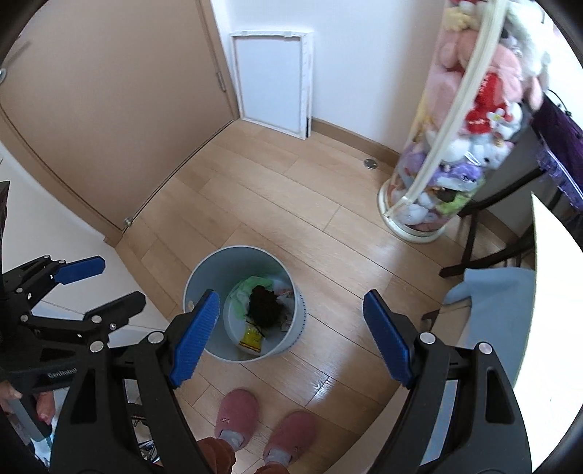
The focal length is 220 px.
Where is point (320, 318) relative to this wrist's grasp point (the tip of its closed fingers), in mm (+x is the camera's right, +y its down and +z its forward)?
(84, 205, 478)

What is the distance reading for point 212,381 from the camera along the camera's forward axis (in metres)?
0.54

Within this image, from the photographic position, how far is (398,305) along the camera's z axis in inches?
23.63

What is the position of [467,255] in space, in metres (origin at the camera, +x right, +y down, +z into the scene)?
(0.558, 0.066, 0.547)

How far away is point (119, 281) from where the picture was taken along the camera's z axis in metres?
0.56

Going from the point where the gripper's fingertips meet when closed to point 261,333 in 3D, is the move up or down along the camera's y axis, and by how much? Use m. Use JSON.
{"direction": "down", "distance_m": 0.239}

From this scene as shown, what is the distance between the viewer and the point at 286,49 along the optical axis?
1.992 ft

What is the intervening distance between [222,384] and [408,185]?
0.79 meters

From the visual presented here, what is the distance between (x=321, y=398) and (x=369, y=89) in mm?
982

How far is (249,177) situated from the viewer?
84.6cm

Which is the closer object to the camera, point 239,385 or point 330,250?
point 239,385

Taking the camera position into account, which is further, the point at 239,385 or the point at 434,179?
the point at 239,385

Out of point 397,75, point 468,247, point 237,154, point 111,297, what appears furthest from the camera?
point 237,154

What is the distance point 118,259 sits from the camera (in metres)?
0.71

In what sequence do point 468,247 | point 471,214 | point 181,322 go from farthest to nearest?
point 471,214
point 468,247
point 181,322

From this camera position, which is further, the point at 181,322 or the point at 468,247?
the point at 468,247

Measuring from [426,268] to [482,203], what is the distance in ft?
1.10

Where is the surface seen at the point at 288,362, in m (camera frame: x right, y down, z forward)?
(-0.007, 0.362, 0.557)

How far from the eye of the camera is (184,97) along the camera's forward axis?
0.71 metres

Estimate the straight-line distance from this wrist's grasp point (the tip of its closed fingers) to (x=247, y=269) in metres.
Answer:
0.45

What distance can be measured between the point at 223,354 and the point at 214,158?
2.684 feet

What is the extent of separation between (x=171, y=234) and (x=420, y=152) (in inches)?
33.54

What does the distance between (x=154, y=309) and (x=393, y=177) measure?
91.1 cm

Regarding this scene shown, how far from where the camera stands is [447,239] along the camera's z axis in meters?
0.67

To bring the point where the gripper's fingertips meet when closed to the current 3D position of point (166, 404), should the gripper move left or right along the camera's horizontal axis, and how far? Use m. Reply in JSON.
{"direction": "left", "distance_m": 0.034}

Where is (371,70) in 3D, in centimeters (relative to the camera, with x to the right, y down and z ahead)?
(26.0, -53.1, 54.9)

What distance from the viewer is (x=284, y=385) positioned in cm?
52.8
